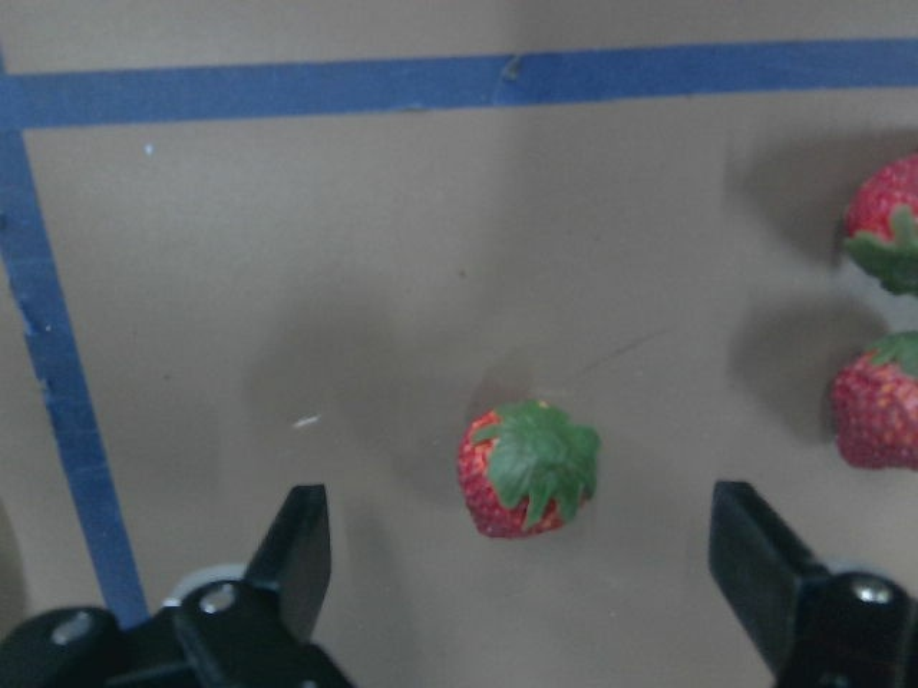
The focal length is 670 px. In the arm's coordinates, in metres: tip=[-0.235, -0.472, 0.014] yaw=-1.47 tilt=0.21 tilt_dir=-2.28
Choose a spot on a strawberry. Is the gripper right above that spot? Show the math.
Strawberry: pixel (527, 462)
Spot straight below the gripper: (518, 505)
Offset right in the picture ≈ -0.001 m
Offset up in the picture ≈ 0.020 m
Picture right, in the arm's axes = (cos(yaw), sin(yaw)) = (cos(-1.47), sin(-1.47)) = (0.101, -0.995)
Picture up, in the arm's axes = (-sin(yaw), cos(yaw)) = (0.995, 0.101)
Move = offset right * picture right + offset up * picture up = -0.001 * (0.101, -0.995) + 0.020 * (0.995, 0.101) = (0.020, 0.003) m
New position = tip + move = (-0.235, -0.472) + (0.020, 0.003) = (-0.215, -0.469) m
Length of the move = sqrt(0.020^2 + 0.003^2) = 0.02022 m
Lined up (within 0.02 m)? 0.02022 >= 0.02, so no
